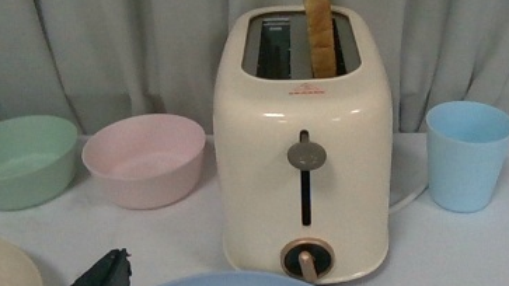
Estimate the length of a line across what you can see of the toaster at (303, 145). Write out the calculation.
Physical size ≈ 12.1 cm
Endpoints: (215, 145), (390, 145)
Apparent size = 390 − 215 = 175 px
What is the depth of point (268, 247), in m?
0.406
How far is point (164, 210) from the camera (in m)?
0.521
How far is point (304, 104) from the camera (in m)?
0.364
